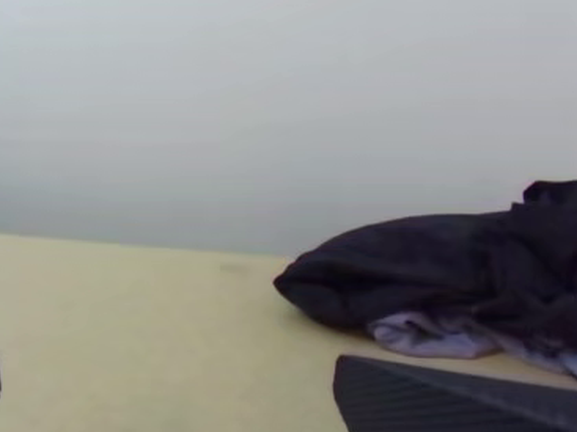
### What's the range from the camera to the spot at pixel column 235, row 368 (cm)?
~35.9 centimetres

### What's the range from the camera to the greyish-blue cloth at column 431, row 335 (cm)?
~39.9 centimetres

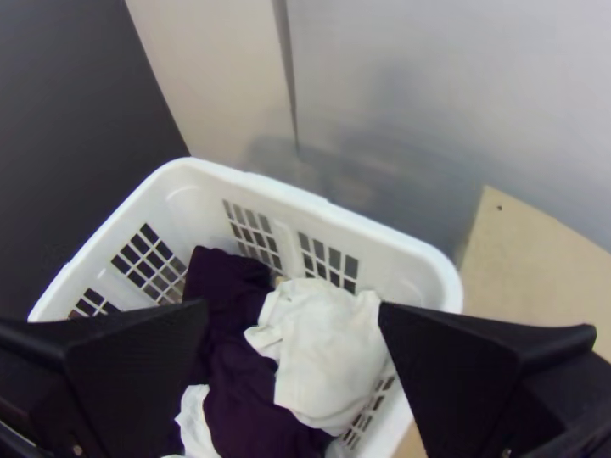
### What's the range from the camera to the spot at pixel column 422, row 109 (cm)?
~40.2 centimetres

### What's the range from the camera to the white cloth at column 322, row 355 (cm)?
~29.5 centimetres

